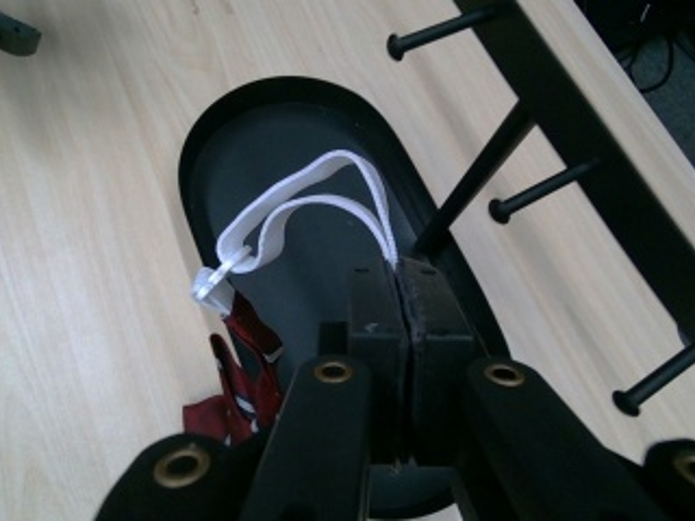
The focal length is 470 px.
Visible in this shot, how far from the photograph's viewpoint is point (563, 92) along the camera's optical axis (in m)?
0.16

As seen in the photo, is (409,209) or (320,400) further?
(409,209)

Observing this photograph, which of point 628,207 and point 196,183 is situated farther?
point 196,183

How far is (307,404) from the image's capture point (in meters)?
0.06

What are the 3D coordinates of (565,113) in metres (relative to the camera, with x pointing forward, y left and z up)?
(0.160, -0.074, 0.050)

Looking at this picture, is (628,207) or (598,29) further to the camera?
(598,29)

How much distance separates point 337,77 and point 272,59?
54mm

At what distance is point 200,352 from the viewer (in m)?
0.30

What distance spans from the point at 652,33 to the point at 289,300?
155.3 centimetres

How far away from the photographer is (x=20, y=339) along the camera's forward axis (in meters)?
0.28

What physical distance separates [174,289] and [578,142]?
0.25 meters

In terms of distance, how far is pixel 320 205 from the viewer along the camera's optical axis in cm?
34.0

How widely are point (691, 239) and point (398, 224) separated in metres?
0.24

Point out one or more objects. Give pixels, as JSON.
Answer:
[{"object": "white elastic strap", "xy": [276, 192]}]

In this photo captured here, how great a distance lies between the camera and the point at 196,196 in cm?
33.0

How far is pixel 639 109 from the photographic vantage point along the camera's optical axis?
0.42 m

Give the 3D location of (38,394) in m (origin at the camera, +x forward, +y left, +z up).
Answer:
(0.276, 0.184, -0.079)

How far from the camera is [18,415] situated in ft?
0.89
